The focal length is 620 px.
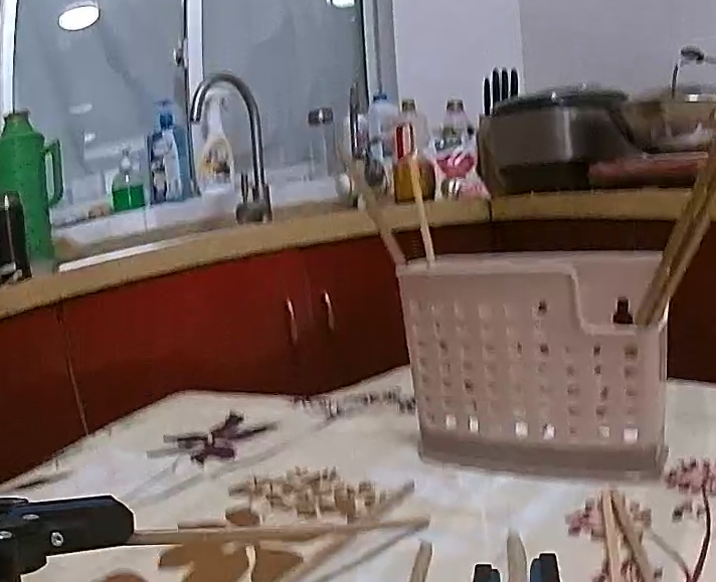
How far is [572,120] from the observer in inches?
46.02

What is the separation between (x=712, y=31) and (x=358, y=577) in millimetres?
1434

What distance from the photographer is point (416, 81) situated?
172.4 cm

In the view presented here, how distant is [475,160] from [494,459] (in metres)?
1.113

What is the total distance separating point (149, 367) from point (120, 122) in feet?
3.121

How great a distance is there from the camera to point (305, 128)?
1.762 m

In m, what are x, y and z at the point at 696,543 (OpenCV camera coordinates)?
(0.182, 0.134, 0.279)

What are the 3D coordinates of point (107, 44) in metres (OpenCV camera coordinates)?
(-0.740, -0.722, 1.566)

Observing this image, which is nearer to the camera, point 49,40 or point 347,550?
point 347,550

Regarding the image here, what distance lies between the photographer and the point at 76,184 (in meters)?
1.556

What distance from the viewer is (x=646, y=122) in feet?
3.310

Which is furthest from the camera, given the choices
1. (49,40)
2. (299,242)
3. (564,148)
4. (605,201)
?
(49,40)

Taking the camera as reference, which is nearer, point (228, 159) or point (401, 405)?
point (401, 405)

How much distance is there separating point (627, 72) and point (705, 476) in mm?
1411

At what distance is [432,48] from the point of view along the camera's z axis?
5.690ft

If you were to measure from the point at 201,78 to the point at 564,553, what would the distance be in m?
1.583

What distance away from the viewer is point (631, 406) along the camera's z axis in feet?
1.175

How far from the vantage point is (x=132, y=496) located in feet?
1.574

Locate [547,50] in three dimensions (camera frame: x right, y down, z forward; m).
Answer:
(0.526, -0.759, 1.739)

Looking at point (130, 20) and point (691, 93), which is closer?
point (691, 93)

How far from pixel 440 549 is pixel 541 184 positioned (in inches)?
40.20

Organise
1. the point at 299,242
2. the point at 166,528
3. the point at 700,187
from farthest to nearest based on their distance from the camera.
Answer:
the point at 299,242
the point at 166,528
the point at 700,187

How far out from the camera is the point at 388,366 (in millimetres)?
1096
